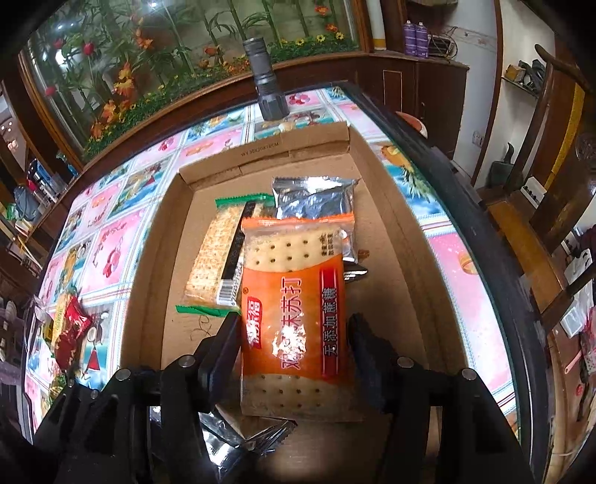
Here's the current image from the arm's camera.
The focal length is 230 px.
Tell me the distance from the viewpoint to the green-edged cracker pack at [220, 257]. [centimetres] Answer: 16.1 centimetres
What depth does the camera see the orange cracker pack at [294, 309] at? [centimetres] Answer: 11.1 centimetres
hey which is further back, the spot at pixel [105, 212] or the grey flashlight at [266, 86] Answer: The spot at pixel [105, 212]
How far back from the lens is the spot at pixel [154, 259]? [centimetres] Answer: 18.2 centimetres
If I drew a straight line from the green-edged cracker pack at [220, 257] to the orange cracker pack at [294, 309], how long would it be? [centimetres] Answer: 7.8 centimetres
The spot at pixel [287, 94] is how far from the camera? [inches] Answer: 15.3 inches
